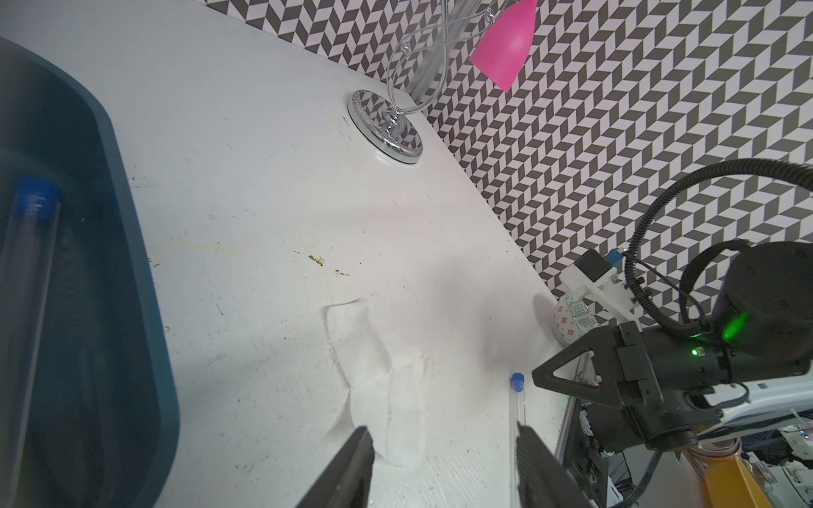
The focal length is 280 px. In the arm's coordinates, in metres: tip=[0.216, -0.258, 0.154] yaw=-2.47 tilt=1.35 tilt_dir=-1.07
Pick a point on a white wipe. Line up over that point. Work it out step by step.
White wipe: pixel (388, 376)
Spot straight below the gripper: (288, 503)
Offset right in the image ≈ 0.057 m
Offset up in the image ≈ 0.093 m
Image right, in the arm's axes = (cos(yaw), sin(yaw)) = (cos(-2.47), sin(-2.47)) = (-0.783, -0.622)
Image up, in the arm's axes = (-sin(yaw), cos(yaw)) = (0.622, -0.783)
Move = offset right × image right + offset up × image up = 0.057 × (-0.783, -0.622) + 0.093 × (0.622, -0.783) = (0.013, -0.108) m
New position = tip + move = (0.216, -0.258) + (0.013, -0.108) = (0.229, -0.366) m
Length of the move = √(0.013² + (-0.108)²) = 0.109 m
Lined up before the move (within 0.02 m)? 0.109 ≥ 0.02, so no
